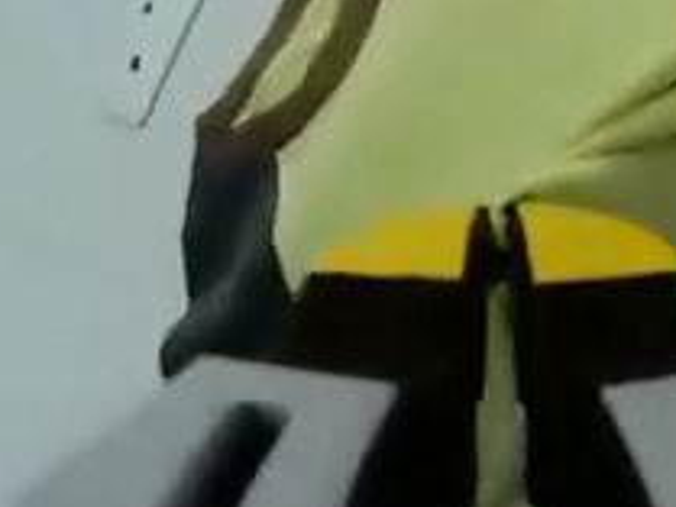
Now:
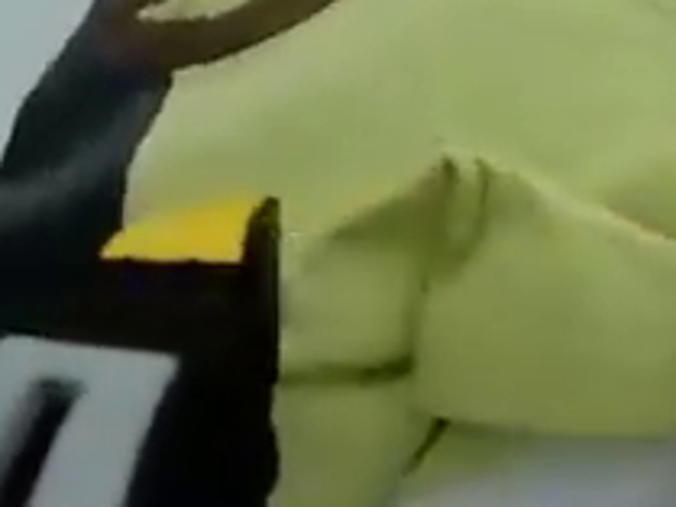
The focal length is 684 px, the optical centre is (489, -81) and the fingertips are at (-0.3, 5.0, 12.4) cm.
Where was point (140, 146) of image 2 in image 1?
[276, 221]
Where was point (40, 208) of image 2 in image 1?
[229, 302]
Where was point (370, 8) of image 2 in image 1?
[390, 35]
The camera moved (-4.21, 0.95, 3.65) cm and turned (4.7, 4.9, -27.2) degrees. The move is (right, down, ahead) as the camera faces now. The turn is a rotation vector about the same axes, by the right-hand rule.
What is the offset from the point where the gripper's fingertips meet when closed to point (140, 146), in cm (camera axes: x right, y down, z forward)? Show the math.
Match in image 1: (276, 221)
Lens distortion: large, but it has little effect on this depth
Corrected for the turn = (276, 221) rotated by (-4.7, -4.9, 27.2) degrees = (65, 145)
Parallax in x = 65 - 140 = -75 px
Pixels from centre = 65 - 489 = -424 px
Depth = (focal length * move right - pixels from centre * move ahead) / parallax = (684 * (-4.21) - (-424) * 3.65) / (-75) = (-2879.64 - (-1547.6)) / (-75) = -1332.04 / (-75) = 17.8 cm
Right of the camera: about -10.5 cm
Down from the camera: about 6.8 cm
Offset = (right, down, depth) - fingertips = (-10.5, 6.8, 17.8) - (-0.3, 5.0, 12.4) = (-10.2, 1.8, 5.4) cm
Is that point where the fingertips would close? no
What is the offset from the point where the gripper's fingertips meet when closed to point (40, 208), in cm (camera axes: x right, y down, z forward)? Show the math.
Match in image 1: (229, 302)
Lens distortion: too large to triangulate
Estimated depth: about 15.7 cm
Right of the camera: about -13.3 cm
Down from the camera: about 8.6 cm
Offset = (right, down, depth) - fingertips = (-13.3, 8.6, 15.7) - (-0.3, 5.0, 12.4) = (-13.0, 3.6, 3.3) cm
Is that point where the fingertips would close? no
